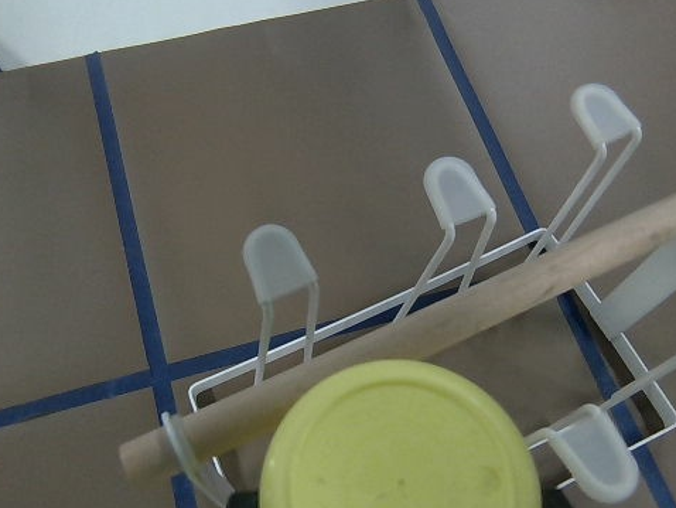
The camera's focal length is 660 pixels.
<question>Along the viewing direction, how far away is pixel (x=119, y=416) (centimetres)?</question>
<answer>35.2</answer>
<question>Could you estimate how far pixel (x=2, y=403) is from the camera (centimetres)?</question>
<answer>35.4</answer>
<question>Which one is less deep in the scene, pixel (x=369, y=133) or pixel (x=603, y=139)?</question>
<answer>pixel (x=603, y=139)</answer>
